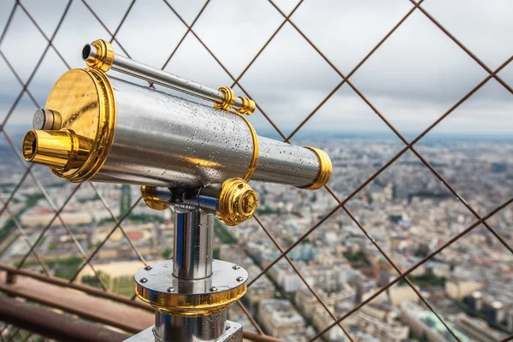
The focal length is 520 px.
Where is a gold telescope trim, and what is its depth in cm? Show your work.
Pixel: (76, 126)
Endpoints: (58, 175), (97, 71)
Apparent span = √((97 - 58)² + (175 - 71)²) = 111 px
Physical span ≈ 17.0 cm
Depth = focal length · physical span / apparent span = 520 · 17.0 / 111 = 79.6 cm
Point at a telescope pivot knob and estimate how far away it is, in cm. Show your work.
Pixel: (236, 202)
Endpoints: (232, 225), (239, 178)
Apparent span = √((239 - 232)² + (225 - 178)²) = 48 px
Physical span ≈ 8.7 cm
Depth = focal length · physical span / apparent span = 520 · 8.7 / 48 = 94.2 cm
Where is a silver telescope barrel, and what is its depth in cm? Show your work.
Pixel: (158, 140)
Endpoints: (40, 120), (330, 168)
Apparent span = √((330 - 40)² + (168 - 120)²) = 294 px
Physical span ≈ 48.9 cm
Depth = focal length · physical span / apparent span = 520 · 48.9 / 294 = 86.5 cm
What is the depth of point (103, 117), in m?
0.78
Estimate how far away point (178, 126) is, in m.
0.90
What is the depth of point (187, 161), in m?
0.93
